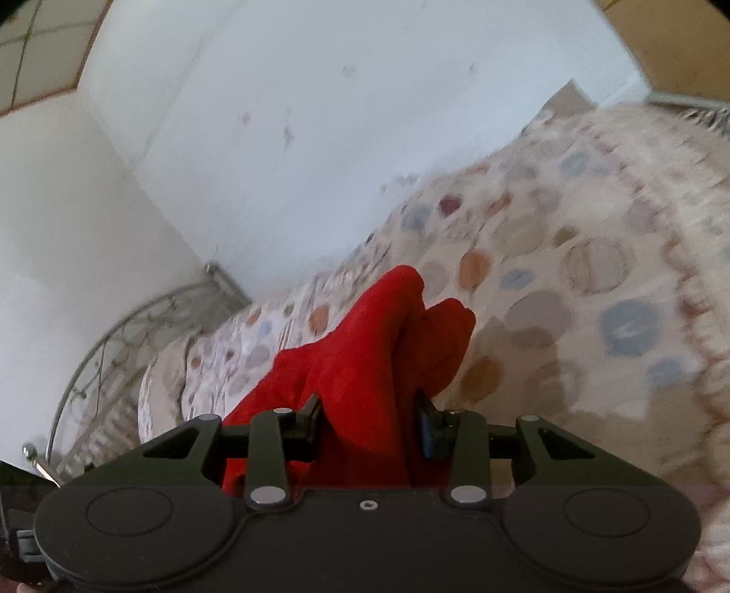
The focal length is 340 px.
[request] How far back from the lens is the surface at 379,75?
[A] 227 centimeters [B] 108 centimeters [C] 51 centimeters [D] 24 centimeters
[reply] B
[request] depth of the surface at 338,80
[A] 357 centimeters [B] 243 centimeters [C] 113 centimeters [D] 166 centimeters
[reply] C
[request] Depth of the surface at 276,285 from the viewer?
[A] 100 centimeters [B] 185 centimeters
[reply] B
[request] Would the surface at 262,183 be farther from the viewpoint than the surface at 529,432?
[A] No [B] Yes
[reply] B
[request] Order the surface at 633,345 and the surface at 247,324 by distance to the camera: which is closest?
[A] the surface at 247,324 [B] the surface at 633,345
[reply] B
[request] Judging from the image, how far is the surface at 338,80 from the surface at 276,285?
[A] 113 centimeters [B] 74 centimeters
[reply] A
